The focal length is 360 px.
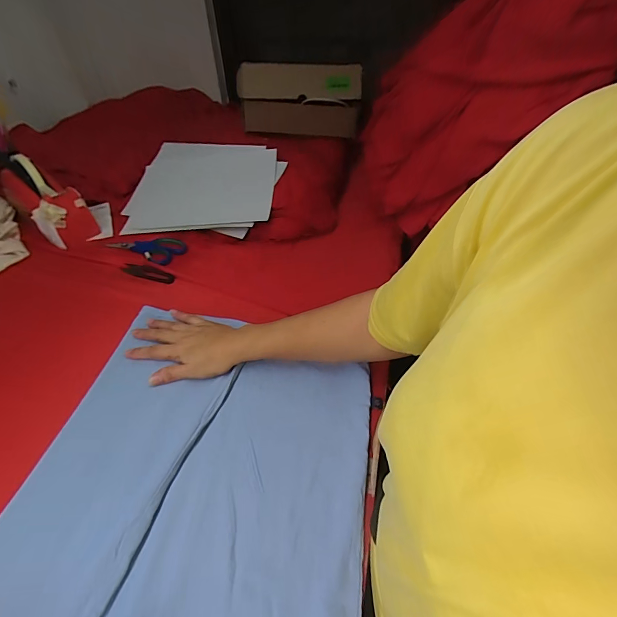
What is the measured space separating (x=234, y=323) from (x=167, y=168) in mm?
422

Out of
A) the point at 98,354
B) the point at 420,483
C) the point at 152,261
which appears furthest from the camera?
the point at 152,261

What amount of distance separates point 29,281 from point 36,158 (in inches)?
21.14

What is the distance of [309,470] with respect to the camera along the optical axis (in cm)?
41.0

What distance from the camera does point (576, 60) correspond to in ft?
1.515

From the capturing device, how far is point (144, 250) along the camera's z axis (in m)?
0.662

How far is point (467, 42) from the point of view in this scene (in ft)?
1.719

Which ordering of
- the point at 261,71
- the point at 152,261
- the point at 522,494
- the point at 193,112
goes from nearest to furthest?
the point at 522,494 → the point at 152,261 → the point at 261,71 → the point at 193,112

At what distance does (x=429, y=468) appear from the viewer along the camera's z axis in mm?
206

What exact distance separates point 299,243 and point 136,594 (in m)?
0.564

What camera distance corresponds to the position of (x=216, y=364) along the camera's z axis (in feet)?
1.516

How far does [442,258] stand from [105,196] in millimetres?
737

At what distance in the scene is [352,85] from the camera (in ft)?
2.561

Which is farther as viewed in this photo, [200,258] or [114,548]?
[200,258]

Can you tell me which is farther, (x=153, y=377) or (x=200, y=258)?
(x=200, y=258)

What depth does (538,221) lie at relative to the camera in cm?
19.2

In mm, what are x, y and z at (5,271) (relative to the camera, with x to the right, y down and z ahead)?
(-511, -63, 613)

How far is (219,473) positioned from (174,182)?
2.080 ft

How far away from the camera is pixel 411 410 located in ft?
0.776

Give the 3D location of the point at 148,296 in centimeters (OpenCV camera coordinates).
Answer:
(-25.9, -2.0, 59.0)

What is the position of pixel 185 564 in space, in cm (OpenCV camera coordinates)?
(-11.5, 24.0, 34.1)

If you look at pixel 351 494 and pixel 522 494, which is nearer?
pixel 522 494

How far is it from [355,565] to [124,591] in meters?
0.208
